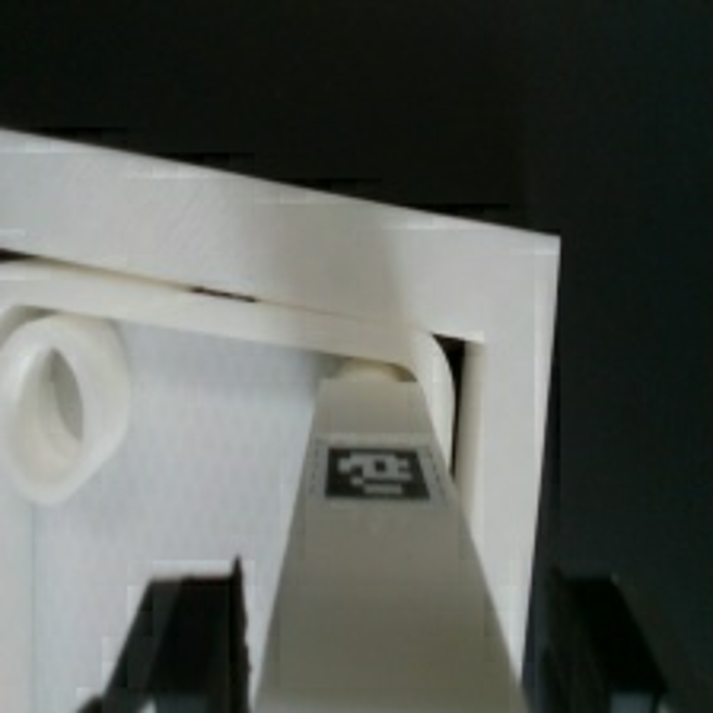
Q1. What's the 3D distance the spot at column 364, row 635 to the spot at column 106, row 214? Measure in millimeters. No need to be exact. Digits only.
A1. 118

Q2. What's the distance from my viewpoint to the spot at column 364, row 635? Measure in millimeters. No need to be exact. Digits only.
A2. 67

Q3. Looking at this photo, what's the depth of the spot at column 253, row 463? Measure in millimeters. No need to be exact. Digits only.
A3. 179

Q4. Is the spot at column 577, row 192 or the spot at column 332, row 205 the nearer one?
A4. spot at column 332, row 205

Q5. Of the two, the spot at column 49, row 74 and the spot at column 106, row 214, which is closest to the camera?
A5. spot at column 106, row 214

Q6. Let me know the depth of the spot at column 90, row 256. Measure in millimeters. No need to be exact. Digits only.
A6. 149

